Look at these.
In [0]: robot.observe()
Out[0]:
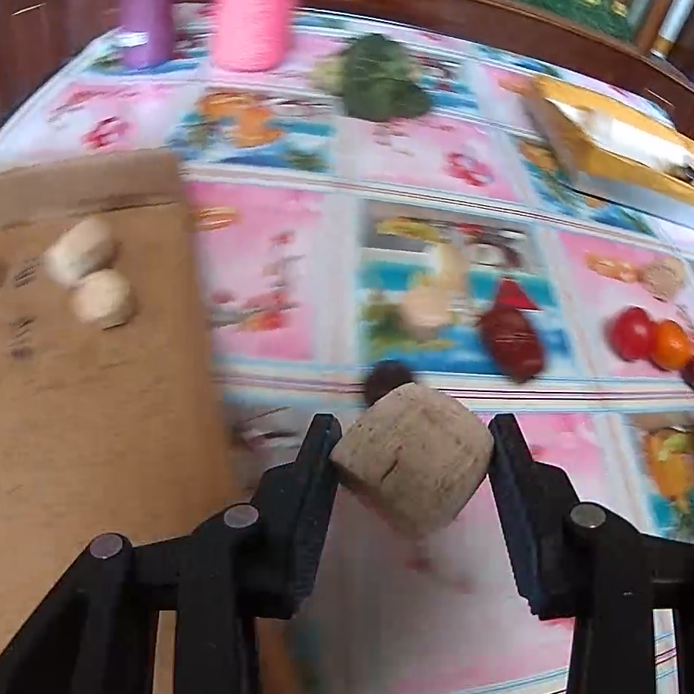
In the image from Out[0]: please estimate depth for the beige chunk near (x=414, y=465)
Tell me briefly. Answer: I'd say 10.0cm.
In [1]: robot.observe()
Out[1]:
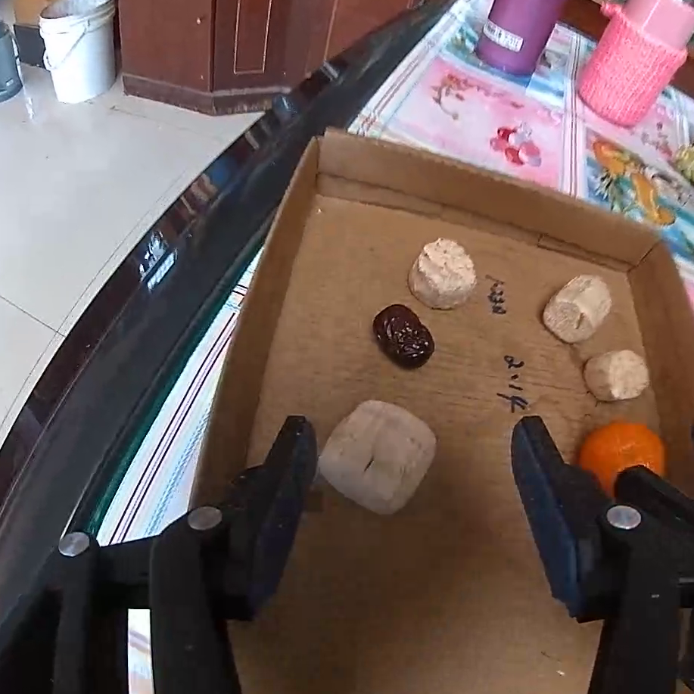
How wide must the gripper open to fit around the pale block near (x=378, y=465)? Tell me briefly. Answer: Maybe 3.3cm.
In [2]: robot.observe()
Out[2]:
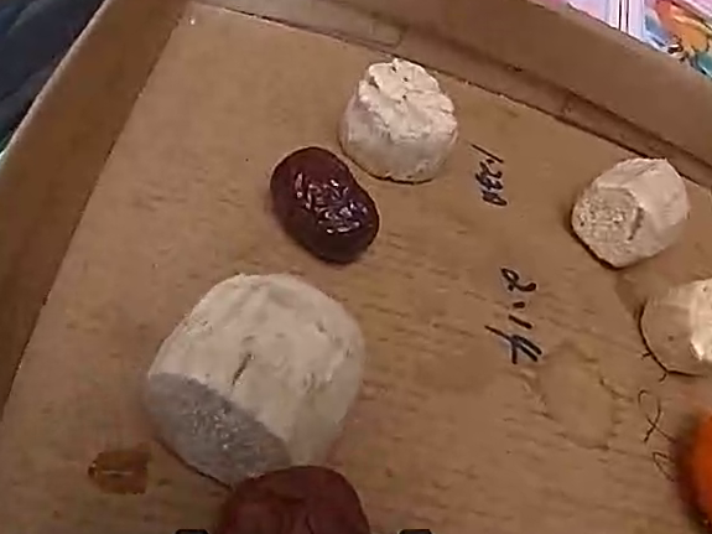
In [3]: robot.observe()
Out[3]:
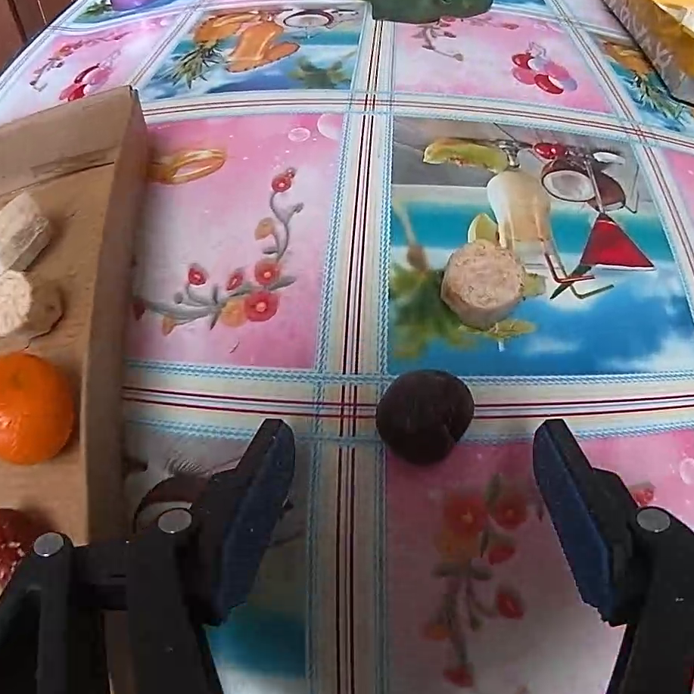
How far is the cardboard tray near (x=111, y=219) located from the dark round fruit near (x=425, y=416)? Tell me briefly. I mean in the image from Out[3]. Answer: Around 11.8cm.
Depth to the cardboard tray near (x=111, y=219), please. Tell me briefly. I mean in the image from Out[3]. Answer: It's 12.8cm away.
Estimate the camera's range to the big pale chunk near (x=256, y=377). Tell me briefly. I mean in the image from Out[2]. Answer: About 11.8cm from the camera.
